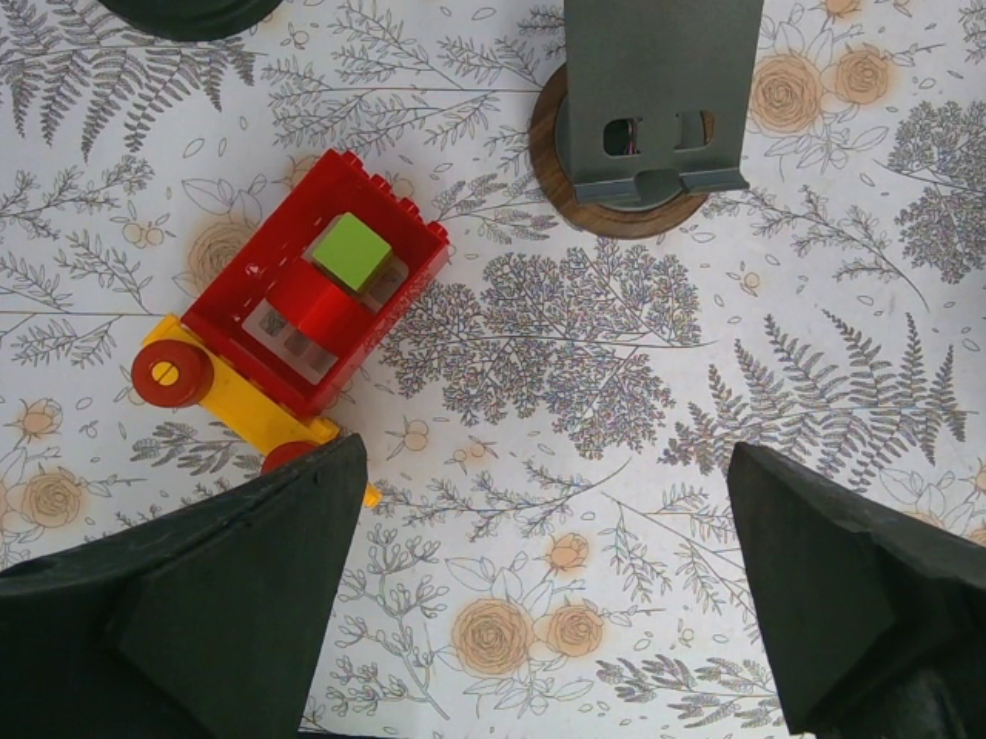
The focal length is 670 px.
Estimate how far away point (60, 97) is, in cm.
30.7
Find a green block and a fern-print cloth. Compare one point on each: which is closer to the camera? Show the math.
Green block: pixel (352, 253), depth ≈ 28.7 cm
Fern-print cloth: pixel (874, 322), depth ≈ 32.9 cm
Compare the depths: 28.7 < 32.9
Answer: green block
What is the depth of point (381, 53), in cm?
31.4
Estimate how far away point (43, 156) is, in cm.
30.8
